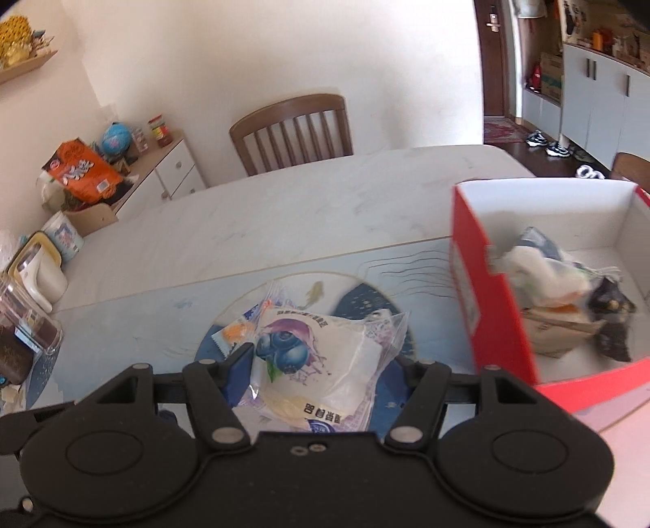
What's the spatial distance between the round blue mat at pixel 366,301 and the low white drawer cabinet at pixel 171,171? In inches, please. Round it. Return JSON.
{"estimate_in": 40}

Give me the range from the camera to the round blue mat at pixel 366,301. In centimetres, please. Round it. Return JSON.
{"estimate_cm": 33}

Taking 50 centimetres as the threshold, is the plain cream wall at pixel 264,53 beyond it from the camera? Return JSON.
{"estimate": true}

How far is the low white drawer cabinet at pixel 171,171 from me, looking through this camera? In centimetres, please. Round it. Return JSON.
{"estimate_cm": 102}

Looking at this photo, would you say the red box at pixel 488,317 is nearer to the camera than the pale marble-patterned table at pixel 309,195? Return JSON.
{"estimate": true}

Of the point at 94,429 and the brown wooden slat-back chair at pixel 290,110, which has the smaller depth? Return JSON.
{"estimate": "point at 94,429"}

